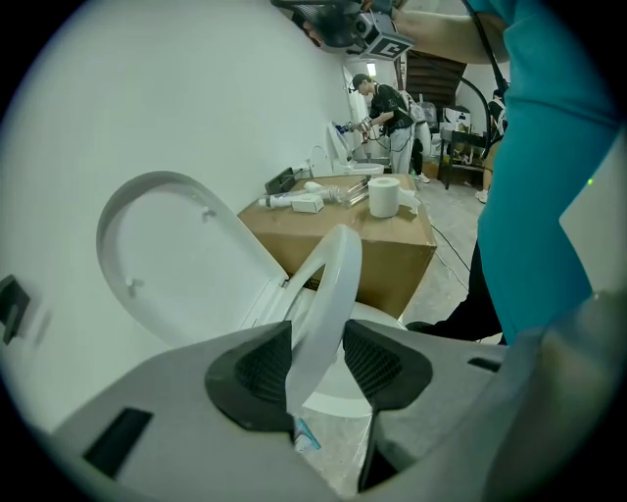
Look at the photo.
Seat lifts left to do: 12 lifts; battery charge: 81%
Input: Out of the spot at pixel (398,250) and the spot at pixel (364,157), which one is the farther away?
Output: the spot at pixel (364,157)
Input: The spot at pixel (200,301) and the paper roll at (384,196): which one is nearer to the camera?
Output: the spot at pixel (200,301)
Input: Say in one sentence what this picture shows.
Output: A fisheye view shows a gripper grasping a white toilet seat in a room where people are working.
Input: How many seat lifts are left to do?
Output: There are 12 lifts left to do.
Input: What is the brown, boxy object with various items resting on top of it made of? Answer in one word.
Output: Cardboard
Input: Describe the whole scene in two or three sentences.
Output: A gripper with black ridged pads is holding the raised seat of a white toilet, next to a pale wall. Behind it is a brown cardboard box with a white roll and other items on top, and a person in teal clothing stands on the right. Further back, a person in a dark cap and dark top is working near another white toilet.
Input: What's nearer the camera in this picture, the box at (392,240) or the spot at pixel (449,227)?
Output: the box at (392,240)
